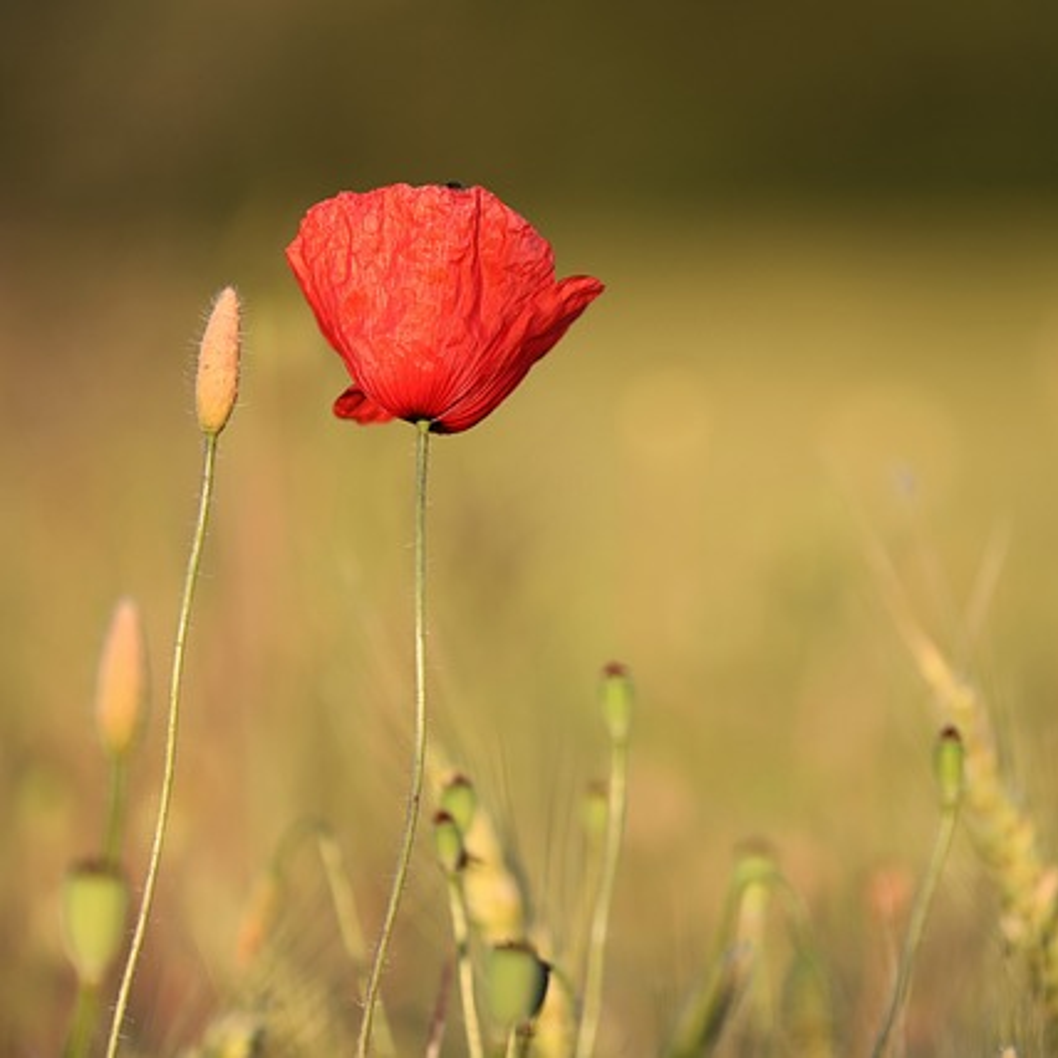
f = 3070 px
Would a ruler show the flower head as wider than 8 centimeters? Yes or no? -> No.
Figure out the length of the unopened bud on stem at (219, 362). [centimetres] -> 2.5 centimeters.
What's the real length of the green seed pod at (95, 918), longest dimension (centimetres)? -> 1.9 centimeters.
